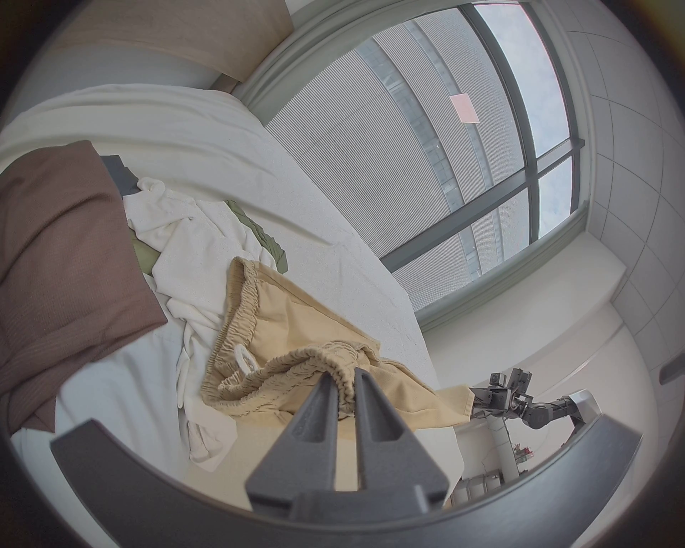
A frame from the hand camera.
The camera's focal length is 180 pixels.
1. What is the distance between the camera and the surface at column 447, row 147 (inches)?
39.9 inches
2. Q: distance between the surface at column 355, row 187 and the surface at column 209, row 359 (inches)?
49.0 inches
3. Distance between the surface at column 257, row 199 and the surface at column 257, row 215 please
In inches, please.
2.1 inches
4. Give me the range from the camera to the surface at column 370, row 135. In inches, please.
37.9 inches
5. The surface at column 447, row 147 from the surface at column 313, row 171, distance (inches)?
36.7 inches
6. Check whether the distance from the camera to the surface at column 209, row 359 is below 10 inches. (yes/no)
yes
7. I want to know how far the surface at column 257, row 215 is from the camera. In inches, please.
15.2 inches
